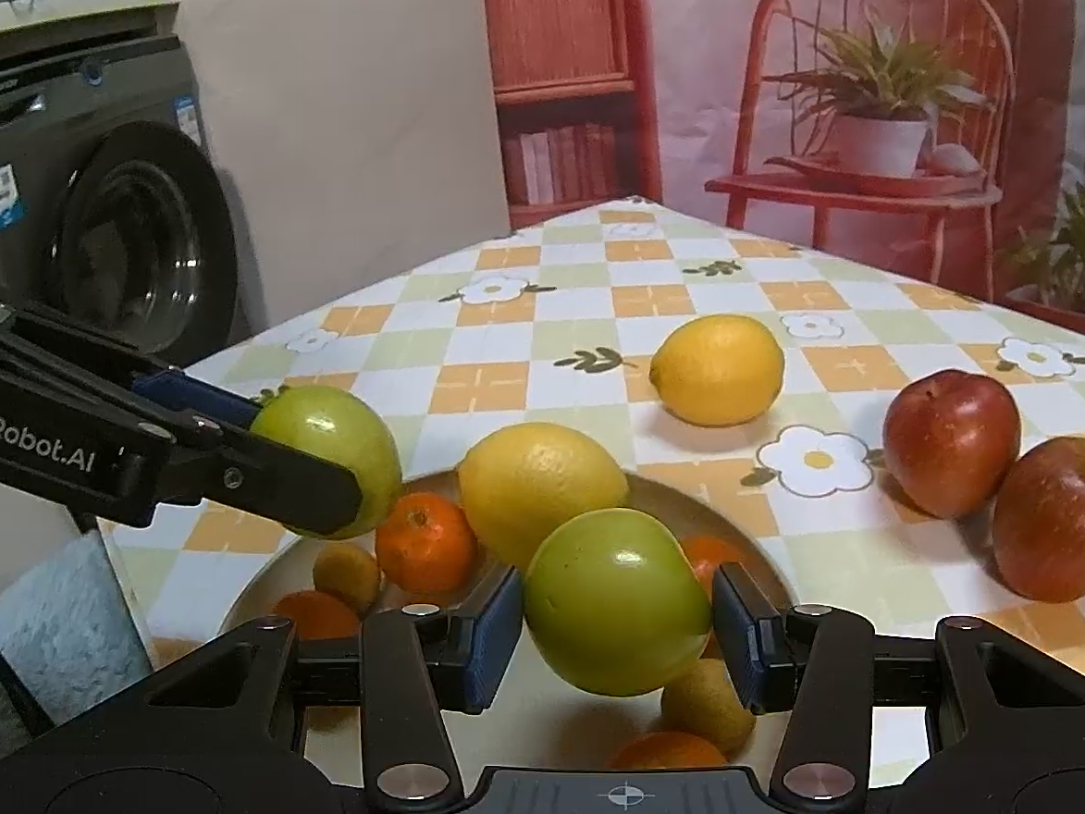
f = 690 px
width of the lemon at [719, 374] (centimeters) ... 6
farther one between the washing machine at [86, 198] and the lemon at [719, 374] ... washing machine
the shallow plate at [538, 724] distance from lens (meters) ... 0.20
